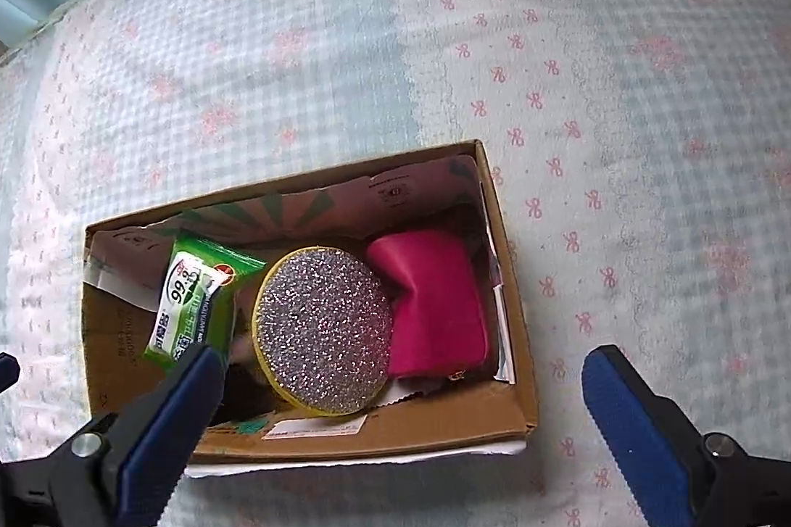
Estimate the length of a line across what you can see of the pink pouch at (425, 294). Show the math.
Physical span ≈ 9.7 cm
Edges: (412, 231), (443, 376)
Apparent span = √((443 − 412)² + (376 − 231)²) = 148 px
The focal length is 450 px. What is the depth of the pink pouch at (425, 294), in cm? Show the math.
Distance = focal length × physical span / apparent span = 450 × 9.7 / 148 = 29.5 cm
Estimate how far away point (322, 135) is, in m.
0.39
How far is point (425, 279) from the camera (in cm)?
27.8
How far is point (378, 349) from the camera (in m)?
0.28
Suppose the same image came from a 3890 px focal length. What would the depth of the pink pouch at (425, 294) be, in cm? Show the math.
Distance = focal length × physical span / apparent span = 3890 × 9.7 / 148 = 255.0 cm
